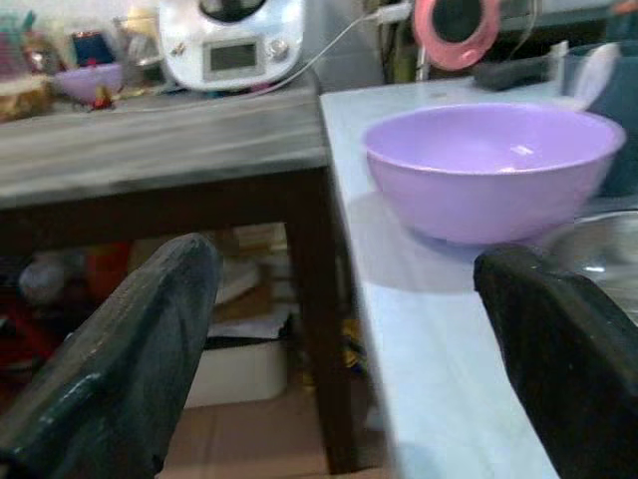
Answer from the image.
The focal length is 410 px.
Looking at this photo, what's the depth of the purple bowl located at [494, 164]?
0.271 m
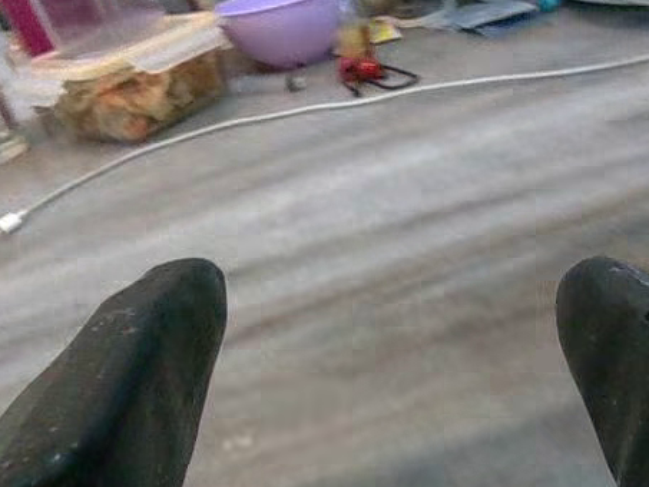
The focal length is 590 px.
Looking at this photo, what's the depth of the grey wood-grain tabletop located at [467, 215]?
0.251 m
